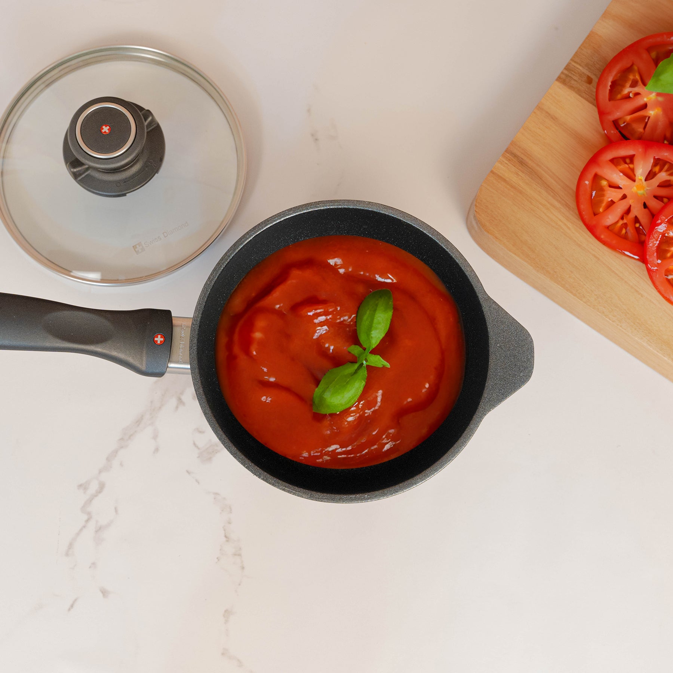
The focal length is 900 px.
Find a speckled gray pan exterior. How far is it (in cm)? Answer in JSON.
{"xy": [481, 332], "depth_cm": 58.1}
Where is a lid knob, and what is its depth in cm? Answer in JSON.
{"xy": [113, 146], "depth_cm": 57.0}
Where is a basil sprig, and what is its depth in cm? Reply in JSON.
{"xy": [356, 372], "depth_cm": 53.6}
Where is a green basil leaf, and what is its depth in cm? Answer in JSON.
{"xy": [374, 317], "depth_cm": 54.1}
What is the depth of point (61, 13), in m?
0.668
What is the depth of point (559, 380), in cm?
66.8
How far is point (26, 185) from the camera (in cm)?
61.9
